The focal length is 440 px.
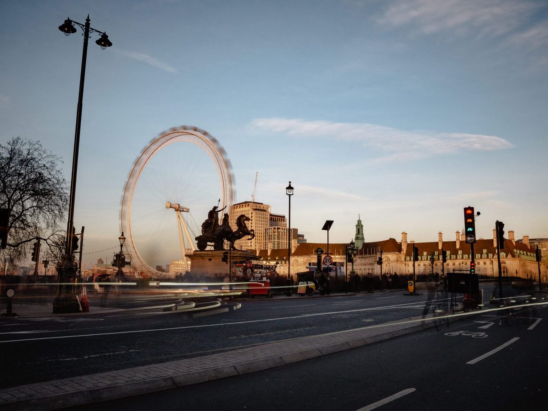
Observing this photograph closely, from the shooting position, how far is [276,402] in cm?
560

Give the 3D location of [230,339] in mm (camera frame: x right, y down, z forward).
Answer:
(-1083, 3344, 11115)

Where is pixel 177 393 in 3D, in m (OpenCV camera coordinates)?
(-1.30, 2.54, 6.02)

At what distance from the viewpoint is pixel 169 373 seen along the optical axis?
6.64 meters

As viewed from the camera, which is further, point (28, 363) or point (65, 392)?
point (28, 363)

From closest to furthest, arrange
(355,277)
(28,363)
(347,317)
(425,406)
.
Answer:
1. (425,406)
2. (28,363)
3. (347,317)
4. (355,277)

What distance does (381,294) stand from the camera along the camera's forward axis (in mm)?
42714

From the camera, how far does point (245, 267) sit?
4892 cm

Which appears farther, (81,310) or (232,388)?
(81,310)

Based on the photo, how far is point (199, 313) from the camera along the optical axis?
19.7 m

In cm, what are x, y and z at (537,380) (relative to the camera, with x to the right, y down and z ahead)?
(410, 272, 674)

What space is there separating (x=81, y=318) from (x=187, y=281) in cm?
3304

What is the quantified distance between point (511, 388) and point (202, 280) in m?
43.3

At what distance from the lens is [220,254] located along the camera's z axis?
171ft

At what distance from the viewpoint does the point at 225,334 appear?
11959mm

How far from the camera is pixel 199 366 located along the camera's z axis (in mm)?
7116

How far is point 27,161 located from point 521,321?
117 feet

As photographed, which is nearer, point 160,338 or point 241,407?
point 241,407

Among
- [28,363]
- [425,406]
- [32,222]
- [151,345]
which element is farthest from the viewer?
[32,222]

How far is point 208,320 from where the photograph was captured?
1579cm

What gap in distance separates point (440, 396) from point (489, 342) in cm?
575

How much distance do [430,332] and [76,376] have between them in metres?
9.44

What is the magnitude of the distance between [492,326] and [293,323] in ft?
21.0
